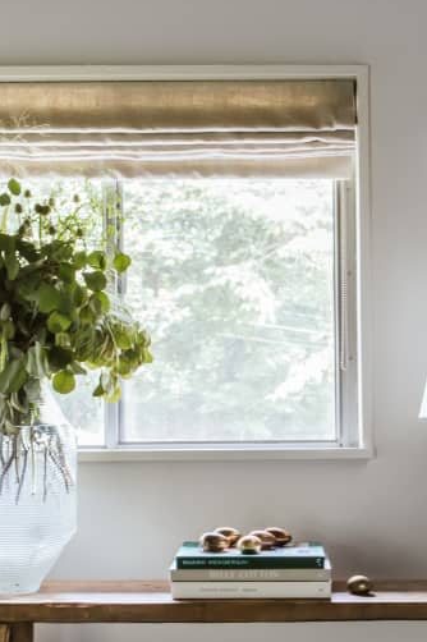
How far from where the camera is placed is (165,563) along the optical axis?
2580mm

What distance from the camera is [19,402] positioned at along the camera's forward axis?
2269 millimetres

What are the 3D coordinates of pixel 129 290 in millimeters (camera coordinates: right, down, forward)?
(-203, -71, 2715)

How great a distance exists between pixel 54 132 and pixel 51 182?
12cm

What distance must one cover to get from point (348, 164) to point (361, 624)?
109 cm

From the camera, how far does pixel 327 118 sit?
8.56 feet

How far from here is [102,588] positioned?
92.7 inches

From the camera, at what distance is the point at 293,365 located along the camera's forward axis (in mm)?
2687

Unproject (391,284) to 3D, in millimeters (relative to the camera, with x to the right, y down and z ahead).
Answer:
(423, -85, 2593)

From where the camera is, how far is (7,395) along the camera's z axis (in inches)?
89.0

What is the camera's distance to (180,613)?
7.06 feet

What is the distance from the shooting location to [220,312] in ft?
8.86

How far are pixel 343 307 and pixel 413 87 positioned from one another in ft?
1.79

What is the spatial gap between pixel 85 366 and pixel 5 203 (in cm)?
40

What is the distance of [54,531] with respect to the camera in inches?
89.5

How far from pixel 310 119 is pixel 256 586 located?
1103mm

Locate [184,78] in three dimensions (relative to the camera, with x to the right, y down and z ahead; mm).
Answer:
(-65, -570, 2649)

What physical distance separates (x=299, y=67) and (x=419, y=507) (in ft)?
3.53
